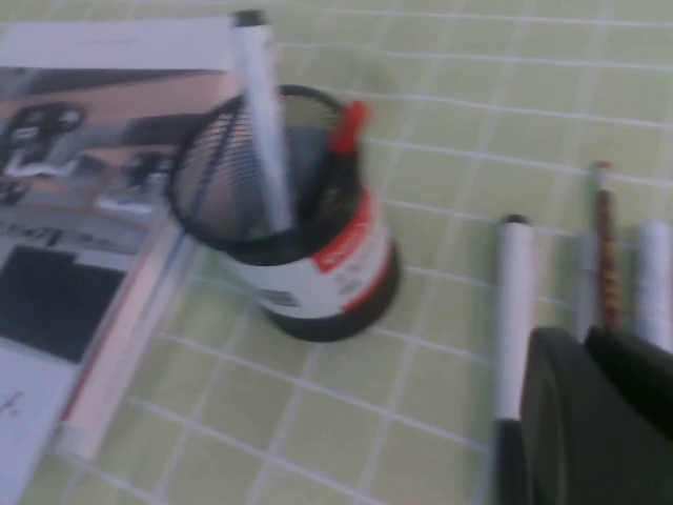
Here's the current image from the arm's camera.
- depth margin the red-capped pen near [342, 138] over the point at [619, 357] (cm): 15.4
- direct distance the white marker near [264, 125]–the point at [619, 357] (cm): 21.7
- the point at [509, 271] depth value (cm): 31.2
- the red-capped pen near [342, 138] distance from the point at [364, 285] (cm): 8.1
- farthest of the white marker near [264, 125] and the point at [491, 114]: point at [491, 114]
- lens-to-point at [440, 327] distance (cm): 32.2
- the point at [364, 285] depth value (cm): 30.6
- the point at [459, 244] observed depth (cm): 34.5
